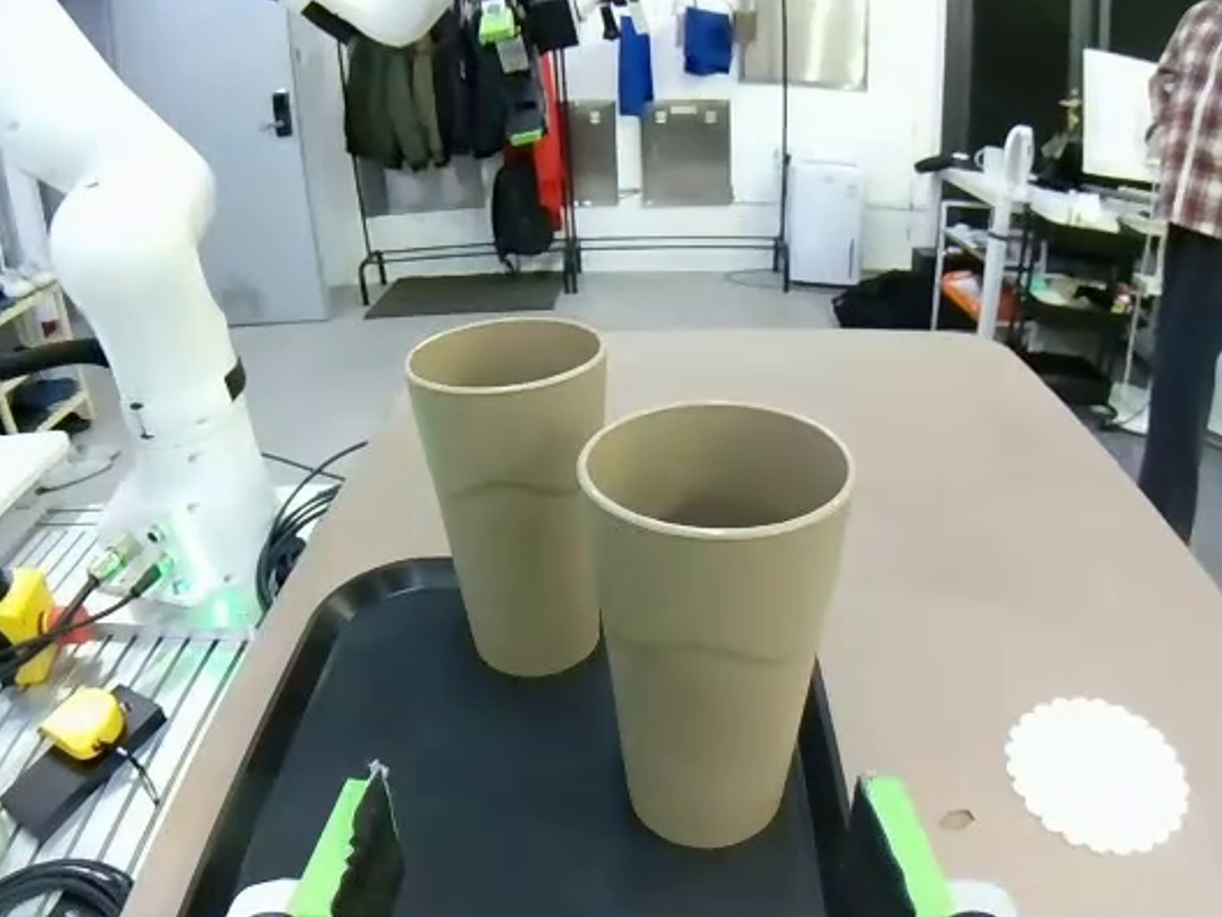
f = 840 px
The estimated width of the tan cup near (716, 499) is 71 mm.
